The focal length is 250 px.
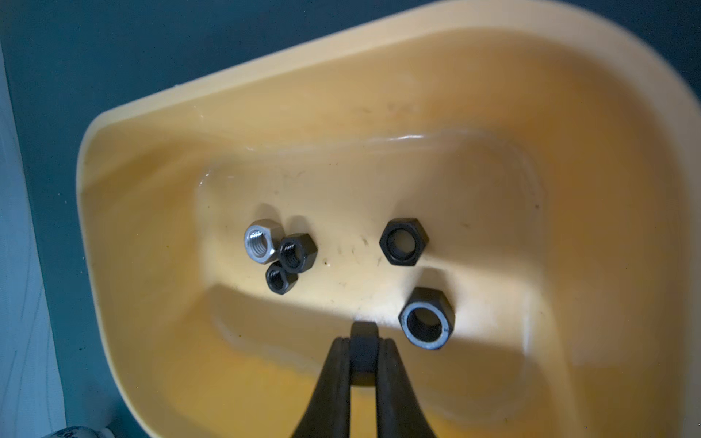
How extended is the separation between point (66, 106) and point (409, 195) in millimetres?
395

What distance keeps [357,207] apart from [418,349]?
0.256 feet

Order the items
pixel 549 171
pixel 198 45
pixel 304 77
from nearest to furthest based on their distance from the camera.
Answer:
pixel 304 77, pixel 549 171, pixel 198 45

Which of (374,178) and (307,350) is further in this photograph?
(307,350)

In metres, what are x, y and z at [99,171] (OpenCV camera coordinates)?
(-0.141, -0.022, 0.134)

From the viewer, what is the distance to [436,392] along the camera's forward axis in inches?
5.01

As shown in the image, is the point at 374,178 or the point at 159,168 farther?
the point at 159,168

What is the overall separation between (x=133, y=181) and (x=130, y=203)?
0.044ft

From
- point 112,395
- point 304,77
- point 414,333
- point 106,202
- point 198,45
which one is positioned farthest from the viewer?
point 112,395

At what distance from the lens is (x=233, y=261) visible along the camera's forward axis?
0.184 meters

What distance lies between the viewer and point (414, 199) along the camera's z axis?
12.4 centimetres

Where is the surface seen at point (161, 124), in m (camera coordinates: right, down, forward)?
(-0.097, -0.042, 0.122)

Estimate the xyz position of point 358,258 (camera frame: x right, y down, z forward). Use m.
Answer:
(0.001, 0.023, 0.141)

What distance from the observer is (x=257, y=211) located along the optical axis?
17.0 centimetres

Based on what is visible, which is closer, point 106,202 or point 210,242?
point 106,202

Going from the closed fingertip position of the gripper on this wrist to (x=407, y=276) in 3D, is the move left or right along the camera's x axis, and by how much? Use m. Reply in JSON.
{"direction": "right", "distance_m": 0.026}

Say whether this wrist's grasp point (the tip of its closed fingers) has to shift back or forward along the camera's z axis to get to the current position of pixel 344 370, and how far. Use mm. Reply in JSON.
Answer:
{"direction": "back", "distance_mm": 21}

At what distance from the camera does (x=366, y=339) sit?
8.3 centimetres

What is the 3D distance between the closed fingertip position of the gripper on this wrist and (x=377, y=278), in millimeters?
47

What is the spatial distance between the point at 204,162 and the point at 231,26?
87 millimetres

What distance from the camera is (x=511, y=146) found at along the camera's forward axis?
0.105 meters

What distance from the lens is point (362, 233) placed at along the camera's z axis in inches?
5.45

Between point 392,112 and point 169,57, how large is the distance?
7.95 inches

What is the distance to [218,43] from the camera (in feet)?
0.564

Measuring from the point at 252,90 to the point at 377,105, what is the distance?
0.153ft

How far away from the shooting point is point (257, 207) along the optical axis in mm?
169

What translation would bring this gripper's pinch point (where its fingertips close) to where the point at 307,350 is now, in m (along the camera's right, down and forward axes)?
(-0.033, 0.033, 0.066)
